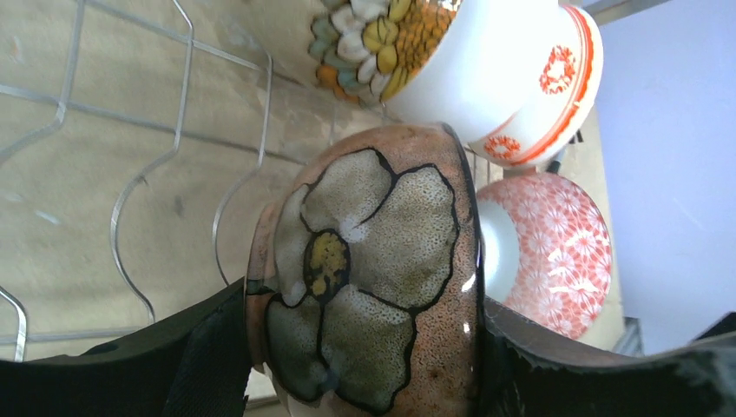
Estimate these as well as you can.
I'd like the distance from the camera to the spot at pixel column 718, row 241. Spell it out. fifty-four centimetres
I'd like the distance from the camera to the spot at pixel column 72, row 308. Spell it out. seventeen centimetres
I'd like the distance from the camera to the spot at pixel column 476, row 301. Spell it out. nine centimetres
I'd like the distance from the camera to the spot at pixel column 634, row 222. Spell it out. sixty-one centimetres
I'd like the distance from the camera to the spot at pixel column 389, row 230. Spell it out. nine centimetres
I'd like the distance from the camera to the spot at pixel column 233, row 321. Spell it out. eleven centimetres
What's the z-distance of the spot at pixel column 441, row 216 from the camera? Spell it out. nine centimetres
